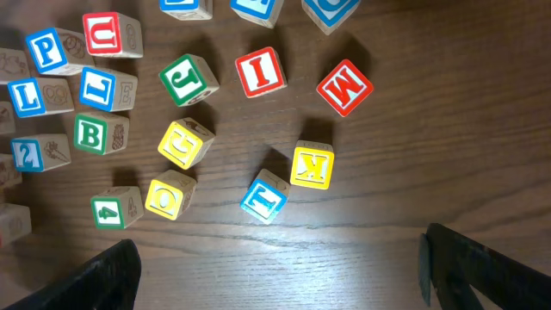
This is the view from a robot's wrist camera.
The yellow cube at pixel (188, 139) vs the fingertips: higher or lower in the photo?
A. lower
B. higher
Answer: B.
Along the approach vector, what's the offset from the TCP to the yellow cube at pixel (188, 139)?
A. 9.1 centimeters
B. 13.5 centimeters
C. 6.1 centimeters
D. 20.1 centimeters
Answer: B.
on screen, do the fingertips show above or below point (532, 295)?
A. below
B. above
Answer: B.
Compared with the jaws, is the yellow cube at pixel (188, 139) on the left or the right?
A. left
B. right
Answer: A.
